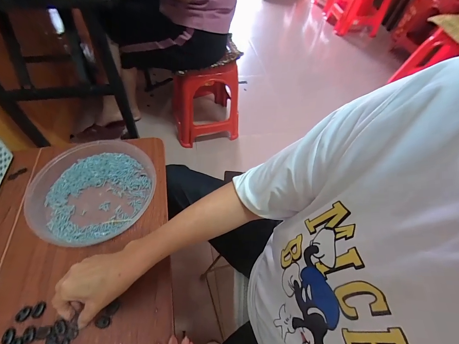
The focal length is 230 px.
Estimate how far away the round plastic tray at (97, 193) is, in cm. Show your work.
Edge pixels: (25, 192), (154, 192)
Real span: about 26.1 cm
Apparent span = 154 - 25 = 129 px
Distance = focal length * real span / apparent span = 230 * 26.1 / 129 = 46.5 cm
